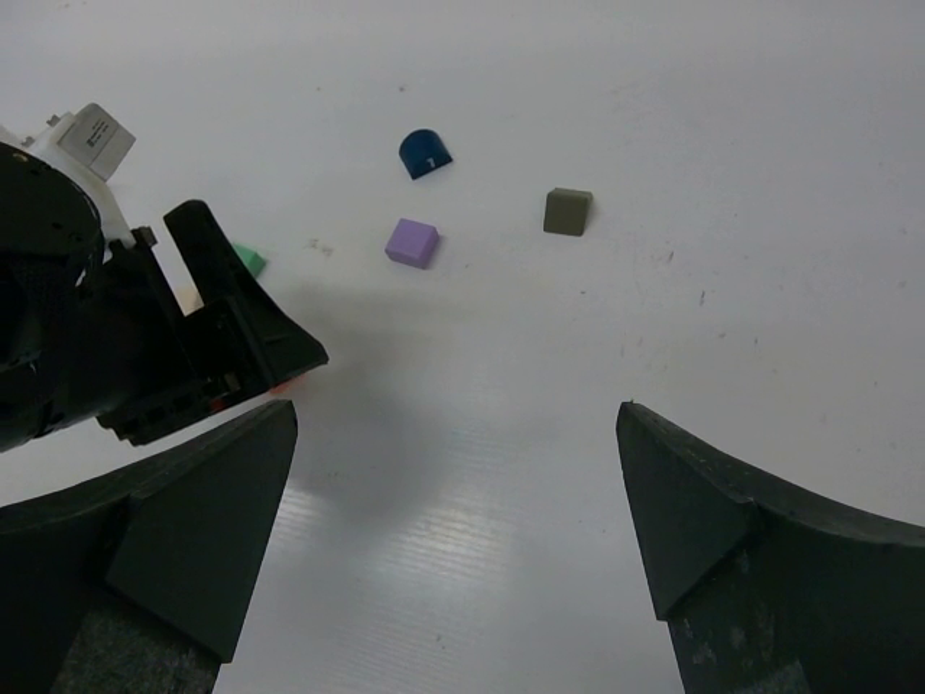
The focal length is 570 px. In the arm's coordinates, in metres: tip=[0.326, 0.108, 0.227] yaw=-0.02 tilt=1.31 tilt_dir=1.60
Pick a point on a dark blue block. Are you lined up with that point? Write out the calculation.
Dark blue block: at (422, 152)
Where the gripper would land, going straight down: (535, 524)
Offset right in the picture ≈ -0.075 m
Offset up in the picture ≈ 0.279 m
Picture right, in the arm's axes = (cos(yaw), sin(yaw)) = (cos(-0.02), sin(-0.02)) = (1.000, -0.020)
Picture up, in the arm's axes = (-sin(yaw), cos(yaw)) = (0.020, 1.000)
Move = offset right * picture right + offset up * picture up = -0.075 * (1.000, -0.020) + 0.279 * (0.020, 1.000) = (-0.069, 0.281) m
Goal = tip + move = (0.326, 0.108) + (-0.069, 0.281) = (0.257, 0.389) m
Length of the move = sqrt((-0.069)^2 + 0.281^2) = 0.289 m
Lined up (within 0.02 m)? 0.289 >= 0.02, so no
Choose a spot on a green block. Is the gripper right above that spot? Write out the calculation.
Green block: at (567, 206)
Where the gripper would land, going straight down: (535, 524)
Offset right in the picture ≈ 0.034 m
Offset up in the picture ≈ 0.215 m
Picture right, in the arm's axes = (cos(yaw), sin(yaw)) = (cos(-0.02), sin(-0.02)) = (1.000, -0.020)
Picture up, in the arm's axes = (-sin(yaw), cos(yaw)) = (0.020, 1.000)
Move = offset right * picture right + offset up * picture up = 0.034 * (1.000, -0.020) + 0.215 * (0.020, 1.000) = (0.038, 0.214) m
Goal = tip + move = (0.326, 0.108) + (0.038, 0.214) = (0.364, 0.322) m
Length of the move = sqrt(0.038^2 + 0.214^2) = 0.217 m
Lined up (within 0.02 m)? 0.217 >= 0.02, so no
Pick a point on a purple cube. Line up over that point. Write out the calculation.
Purple cube: at (412, 245)
Where the gripper would land, going straight down: (535, 524)
Offset right in the picture ≈ -0.079 m
Offset up in the picture ≈ 0.193 m
Picture right, in the arm's axes = (cos(yaw), sin(yaw)) = (cos(-0.02), sin(-0.02)) = (1.000, -0.020)
Picture up, in the arm's axes = (-sin(yaw), cos(yaw)) = (0.020, 1.000)
Move = offset right * picture right + offset up * picture up = -0.079 * (1.000, -0.020) + 0.193 * (0.020, 1.000) = (-0.075, 0.195) m
Goal = tip + move = (0.326, 0.108) + (-0.075, 0.195) = (0.251, 0.303) m
Length of the move = sqrt((-0.075)^2 + 0.195^2) = 0.209 m
Already lined up (within 0.02 m)? 0.209 >= 0.02, so no
